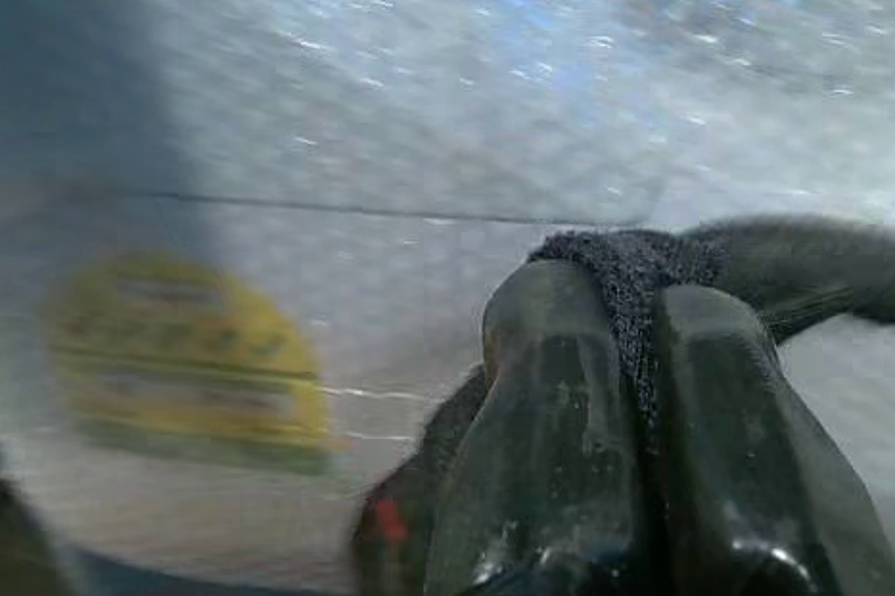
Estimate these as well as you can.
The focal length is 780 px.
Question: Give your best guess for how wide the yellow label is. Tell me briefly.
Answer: 7.6 centimetres, roughly.

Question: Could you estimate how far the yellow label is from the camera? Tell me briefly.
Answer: The depth is 21.8 centimetres.

